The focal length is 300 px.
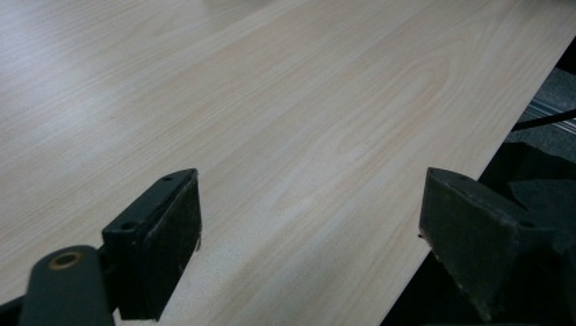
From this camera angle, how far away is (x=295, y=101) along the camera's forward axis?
0.191 metres

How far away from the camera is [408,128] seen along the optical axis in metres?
0.180

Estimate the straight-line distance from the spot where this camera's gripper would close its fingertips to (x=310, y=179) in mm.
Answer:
46

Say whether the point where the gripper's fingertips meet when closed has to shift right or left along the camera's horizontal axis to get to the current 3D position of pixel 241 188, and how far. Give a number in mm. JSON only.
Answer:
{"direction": "left", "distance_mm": 34}

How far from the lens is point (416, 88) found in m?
0.199

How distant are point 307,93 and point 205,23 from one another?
113 millimetres

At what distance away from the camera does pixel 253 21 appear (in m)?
0.242

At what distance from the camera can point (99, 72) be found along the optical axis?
0.205 meters

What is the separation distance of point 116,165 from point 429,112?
0.190 meters

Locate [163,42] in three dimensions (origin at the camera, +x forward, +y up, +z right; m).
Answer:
(0.225, 0.092, -0.095)

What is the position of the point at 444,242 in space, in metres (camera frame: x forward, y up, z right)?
(0.086, -0.023, 0.046)

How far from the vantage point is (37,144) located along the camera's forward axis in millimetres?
169

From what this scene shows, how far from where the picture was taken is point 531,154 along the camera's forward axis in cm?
30.1

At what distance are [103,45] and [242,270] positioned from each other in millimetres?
203

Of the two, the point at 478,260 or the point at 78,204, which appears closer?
the point at 478,260

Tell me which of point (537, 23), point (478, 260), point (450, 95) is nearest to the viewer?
point (478, 260)

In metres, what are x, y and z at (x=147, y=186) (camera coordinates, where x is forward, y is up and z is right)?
(0.155, -0.012, -0.074)

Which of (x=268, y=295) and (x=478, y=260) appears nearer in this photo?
(x=478, y=260)

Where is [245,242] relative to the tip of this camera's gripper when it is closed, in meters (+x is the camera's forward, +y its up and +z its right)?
(0.026, -0.030, -0.030)

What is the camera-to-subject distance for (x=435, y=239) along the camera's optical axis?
0.090 m

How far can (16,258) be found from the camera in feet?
0.437

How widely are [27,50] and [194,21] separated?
124 mm

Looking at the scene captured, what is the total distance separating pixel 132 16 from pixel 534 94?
31.0cm

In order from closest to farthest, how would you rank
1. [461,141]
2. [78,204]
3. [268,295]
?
[268,295] < [78,204] < [461,141]

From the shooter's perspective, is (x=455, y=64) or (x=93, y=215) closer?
(x=93, y=215)

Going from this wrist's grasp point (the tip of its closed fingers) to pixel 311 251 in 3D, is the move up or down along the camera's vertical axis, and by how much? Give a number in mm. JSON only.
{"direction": "down", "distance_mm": 34}
